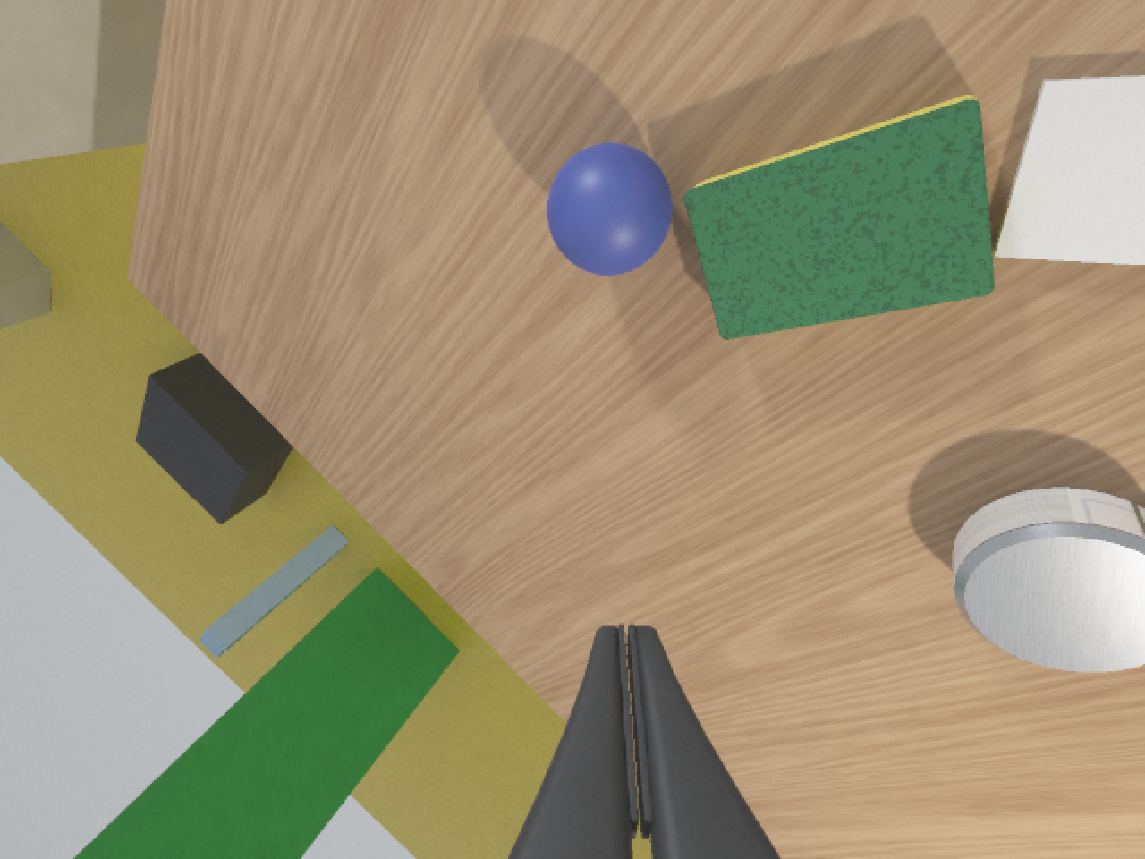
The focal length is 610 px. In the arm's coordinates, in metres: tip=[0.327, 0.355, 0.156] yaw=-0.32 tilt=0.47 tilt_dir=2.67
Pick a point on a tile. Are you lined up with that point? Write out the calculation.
Tile: at (1081, 176)
Where the gripper would land: (801, 292)
Offset right in the picture ~ 0.082 m
Offset up in the picture ~ 0.051 m
Picture right, in the arm's axes = (cos(yaw), sin(yaw)) = (cos(-0.32), sin(-0.32)) = (0.949, -0.315)
Picture up, in the arm's axes = (-sin(yaw), cos(yaw)) = (0.315, 0.949)
Move = offset right * picture right + offset up * picture up = 0.082 * (0.949, -0.315) + 0.051 * (0.315, 0.949) = (0.094, 0.023) m
Goal = tip + move = (0.327, 0.355) + (0.094, 0.023) = (0.421, 0.378) m
Distance to move = sqrt(0.094**2 + 0.023**2) = 0.097 m
Lined up (within 0.02 m)? 0.097 >= 0.02, so no
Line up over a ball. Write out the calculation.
Ball: at (609, 208)
Where the gripper would land: (801, 292)
Offset right in the picture ~ -0.078 m
Offset up in the picture ~ 0.032 m
Picture right, in the arm's axes = (cos(yaw), sin(yaw)) = (cos(-0.32), sin(-0.32)) = (0.949, -0.315)
Picture up, in the arm's axes = (-sin(yaw), cos(yaw)) = (0.315, 0.949)
Move = offset right * picture right + offset up * picture up = -0.078 * (0.949, -0.315) + 0.032 * (0.315, 0.949) = (-0.064, 0.055) m
Goal = tip + move = (0.327, 0.355) + (-0.064, 0.055) = (0.263, 0.410) m
Distance to move = sqrt((-0.064)**2 + 0.055**2) = 0.084 m
Lined up before the move (within 0.02 m)? 0.084 >= 0.02, so no
